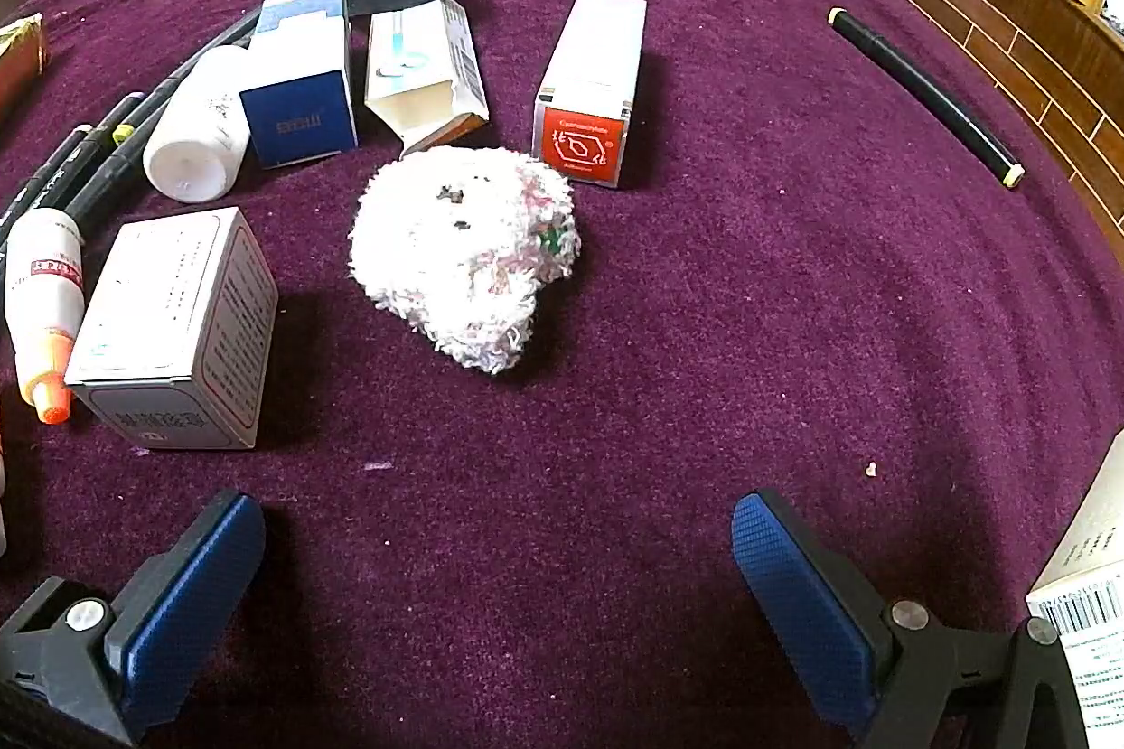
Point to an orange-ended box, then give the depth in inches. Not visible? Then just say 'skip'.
595,93, 5.9 inches
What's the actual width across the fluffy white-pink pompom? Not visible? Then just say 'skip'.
1.9 inches
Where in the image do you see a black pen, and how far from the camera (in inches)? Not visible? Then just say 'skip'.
925,93, 8.1 inches
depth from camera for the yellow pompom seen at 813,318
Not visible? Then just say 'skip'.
skip
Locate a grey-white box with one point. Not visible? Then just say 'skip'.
180,332
